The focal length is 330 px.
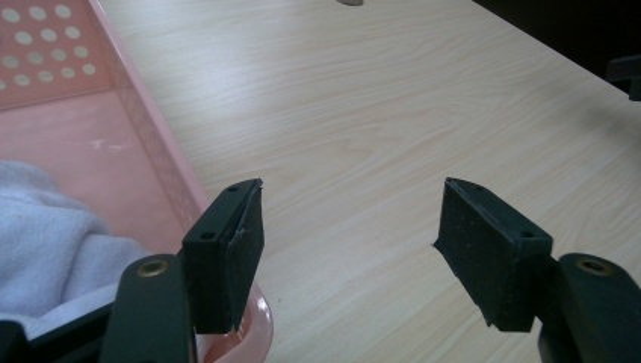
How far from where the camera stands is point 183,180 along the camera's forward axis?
6.21 inches

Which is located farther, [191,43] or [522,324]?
[191,43]

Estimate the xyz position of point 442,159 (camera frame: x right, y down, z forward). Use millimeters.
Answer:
(119, -22, 322)

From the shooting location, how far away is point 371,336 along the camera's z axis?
207 millimetres

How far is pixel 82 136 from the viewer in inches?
10.20

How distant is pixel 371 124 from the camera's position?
0.334 m

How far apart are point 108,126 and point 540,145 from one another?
0.434 metres

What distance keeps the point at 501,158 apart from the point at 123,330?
365 mm

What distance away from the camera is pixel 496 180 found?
0.317 meters

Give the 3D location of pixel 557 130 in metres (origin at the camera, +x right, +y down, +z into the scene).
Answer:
(0.283, -0.061, 0.390)

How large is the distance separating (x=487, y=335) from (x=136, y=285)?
233 mm

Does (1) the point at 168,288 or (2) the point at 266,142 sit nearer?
(1) the point at 168,288

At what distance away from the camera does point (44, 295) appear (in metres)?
0.156

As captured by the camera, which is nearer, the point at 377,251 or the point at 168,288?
the point at 168,288

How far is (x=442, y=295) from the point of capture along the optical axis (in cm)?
23.3

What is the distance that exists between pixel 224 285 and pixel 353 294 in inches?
6.58

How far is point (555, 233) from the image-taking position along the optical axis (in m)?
0.288
